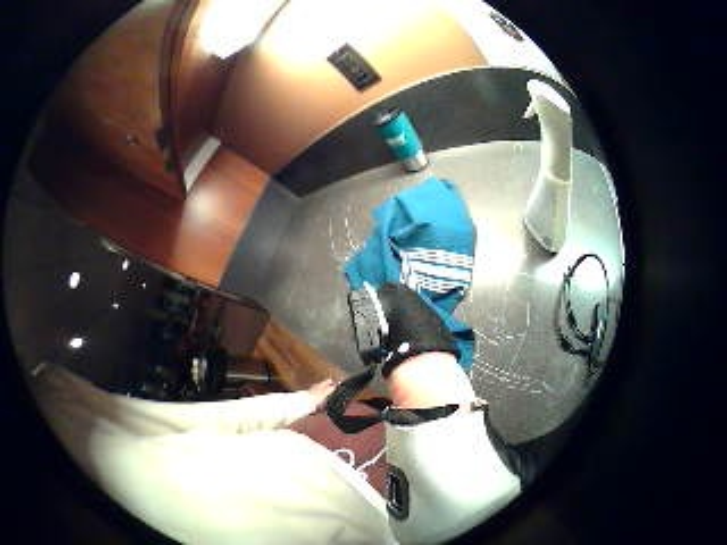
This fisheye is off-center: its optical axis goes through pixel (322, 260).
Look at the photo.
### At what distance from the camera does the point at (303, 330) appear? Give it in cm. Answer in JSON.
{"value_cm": 55.5}

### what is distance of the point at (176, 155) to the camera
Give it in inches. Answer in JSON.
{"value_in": 13.2}

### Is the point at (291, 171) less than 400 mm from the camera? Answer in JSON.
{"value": false}

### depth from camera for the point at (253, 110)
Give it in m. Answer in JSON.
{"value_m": 0.500}

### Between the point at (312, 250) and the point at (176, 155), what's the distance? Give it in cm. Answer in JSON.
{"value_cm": 56.5}

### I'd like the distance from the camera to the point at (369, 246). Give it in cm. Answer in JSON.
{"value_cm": 44.0}

